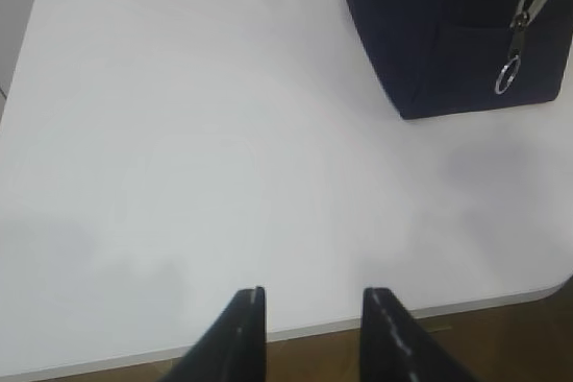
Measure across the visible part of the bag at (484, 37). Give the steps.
Physical size: about 18.0 cm
Opposite edges: (360, 37), (571, 37)
Size in pixels = 571 - 360 = 211 px
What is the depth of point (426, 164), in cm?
42.7
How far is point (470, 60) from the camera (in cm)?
39.7
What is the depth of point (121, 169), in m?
0.427
